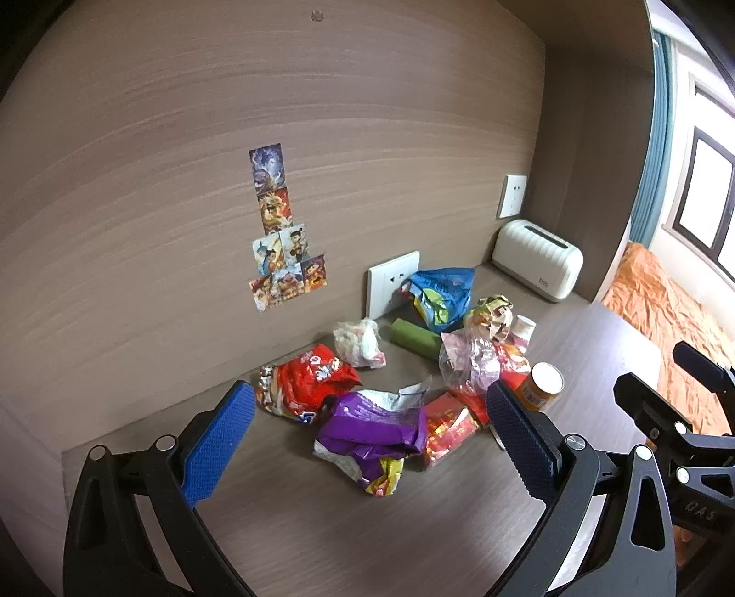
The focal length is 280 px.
The camera's distance to the surface at x=536, y=408 comes out to 0.22 m.
A string stretched from the surface at x=251, y=441 to the surface at x=230, y=294 would measure 0.15 m.
The z-distance from the camera to the surface at x=230, y=294 is 0.25 m.
Comparing how far the surface at x=289, y=436 and the surface at x=408, y=489 are from the camera, the nearer is the surface at x=408, y=489.
